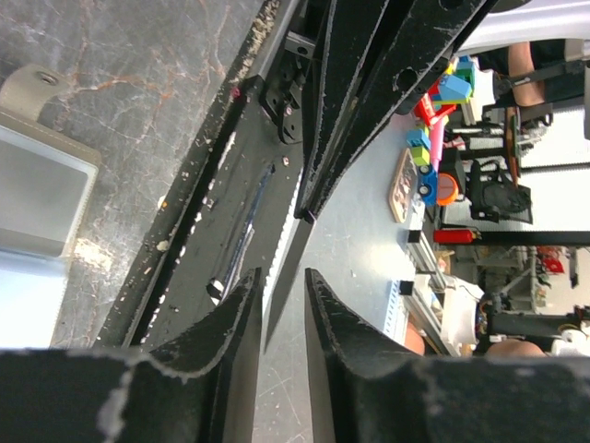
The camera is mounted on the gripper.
### Which lies at a shorter distance from the camera: the spot at pixel [491, 195] or the spot at pixel [285, 40]?
the spot at pixel [285, 40]

### How much distance separates the camera from the spot at pixel [586, 218]? [centimeters] Round it.
336 cm

### which is nearer, the spot at pixel [478, 138] or the spot at pixel [145, 228]
the spot at pixel [145, 228]

